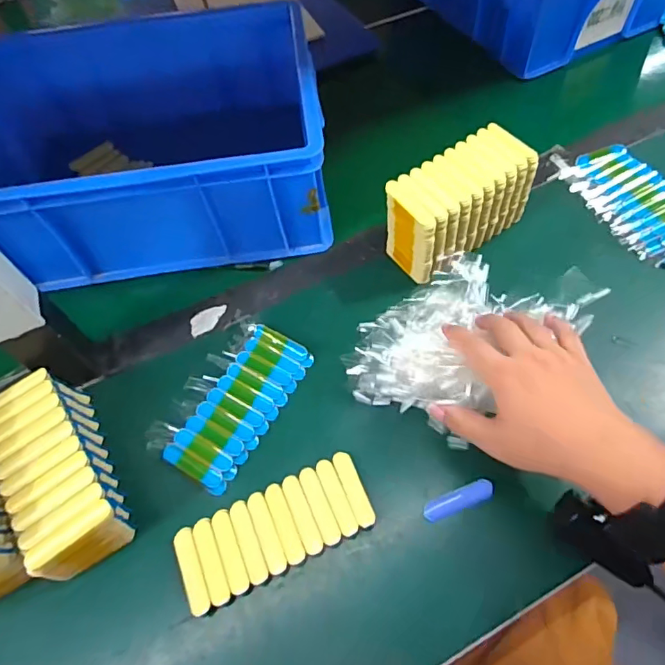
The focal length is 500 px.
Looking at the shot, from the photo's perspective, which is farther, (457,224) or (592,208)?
(592,208)

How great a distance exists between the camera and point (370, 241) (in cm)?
57.4

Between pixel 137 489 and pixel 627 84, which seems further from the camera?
pixel 627 84

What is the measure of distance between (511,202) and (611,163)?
0.542 feet

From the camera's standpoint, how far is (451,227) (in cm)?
48.4

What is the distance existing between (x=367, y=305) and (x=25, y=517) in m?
0.342

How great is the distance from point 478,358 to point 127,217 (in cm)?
38.4

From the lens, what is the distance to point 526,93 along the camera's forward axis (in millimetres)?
737

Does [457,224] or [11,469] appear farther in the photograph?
[457,224]

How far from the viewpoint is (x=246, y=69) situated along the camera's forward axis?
0.689 metres

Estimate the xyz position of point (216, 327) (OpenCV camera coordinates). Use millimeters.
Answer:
(-122, -7, 534)

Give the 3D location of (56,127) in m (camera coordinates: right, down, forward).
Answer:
(-0.368, -0.275, 0.665)

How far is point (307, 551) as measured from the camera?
0.410m

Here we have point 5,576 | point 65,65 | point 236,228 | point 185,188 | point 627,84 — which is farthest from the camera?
point 627,84

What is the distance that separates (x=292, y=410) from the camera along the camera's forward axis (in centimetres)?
47.9

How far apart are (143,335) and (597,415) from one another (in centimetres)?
43.5

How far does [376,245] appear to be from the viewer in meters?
0.571

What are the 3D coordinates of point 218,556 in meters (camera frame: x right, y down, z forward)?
(-0.089, 0.176, 0.412)

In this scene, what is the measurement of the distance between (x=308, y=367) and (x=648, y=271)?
0.377 metres

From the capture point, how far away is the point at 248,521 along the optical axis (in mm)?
424

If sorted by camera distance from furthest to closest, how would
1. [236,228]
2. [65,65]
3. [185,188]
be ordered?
[65,65], [236,228], [185,188]

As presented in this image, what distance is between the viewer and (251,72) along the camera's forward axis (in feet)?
2.275

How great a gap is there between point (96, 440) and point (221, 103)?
0.521m
